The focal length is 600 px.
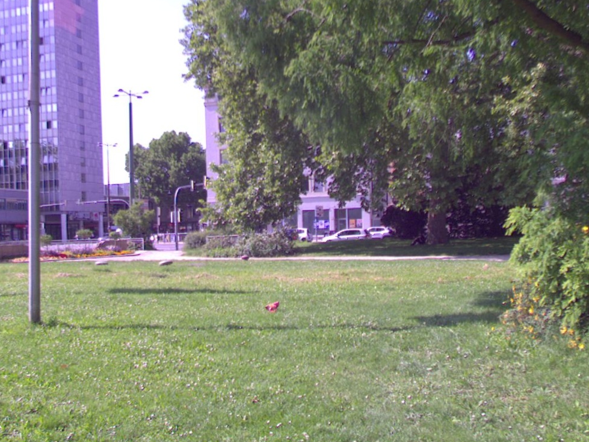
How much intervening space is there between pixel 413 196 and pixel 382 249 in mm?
8705

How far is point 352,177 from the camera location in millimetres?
34304

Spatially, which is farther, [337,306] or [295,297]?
[295,297]

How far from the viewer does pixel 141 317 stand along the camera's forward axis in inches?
345

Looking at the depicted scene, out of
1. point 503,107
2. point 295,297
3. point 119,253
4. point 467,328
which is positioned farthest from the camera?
point 119,253

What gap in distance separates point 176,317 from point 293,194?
25.4 m

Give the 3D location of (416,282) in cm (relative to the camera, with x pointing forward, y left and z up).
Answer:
(1297, -260, -128)

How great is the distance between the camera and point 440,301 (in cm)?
980

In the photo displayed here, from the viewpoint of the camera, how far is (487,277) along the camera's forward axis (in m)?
13.5

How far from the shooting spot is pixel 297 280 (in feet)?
45.9

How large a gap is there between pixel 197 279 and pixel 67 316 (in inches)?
224

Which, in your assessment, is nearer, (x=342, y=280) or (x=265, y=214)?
(x=342, y=280)

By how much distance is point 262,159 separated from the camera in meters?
30.2

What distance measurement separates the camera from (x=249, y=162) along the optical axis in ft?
116

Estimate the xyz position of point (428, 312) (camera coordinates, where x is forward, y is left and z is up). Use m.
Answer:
(8.55, -1.89, -1.27)

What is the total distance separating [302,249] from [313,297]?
88.1ft

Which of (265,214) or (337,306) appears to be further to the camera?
(265,214)

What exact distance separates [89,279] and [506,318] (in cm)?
1042

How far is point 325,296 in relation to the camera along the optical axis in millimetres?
10750

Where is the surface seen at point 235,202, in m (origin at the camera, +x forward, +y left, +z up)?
(34.01, 3.35, 1.01)

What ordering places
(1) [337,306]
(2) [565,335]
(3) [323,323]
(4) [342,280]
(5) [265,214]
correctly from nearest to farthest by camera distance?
(2) [565,335]
(3) [323,323]
(1) [337,306]
(4) [342,280]
(5) [265,214]

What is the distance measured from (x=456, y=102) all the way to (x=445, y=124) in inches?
38.8

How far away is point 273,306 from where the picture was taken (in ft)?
32.1
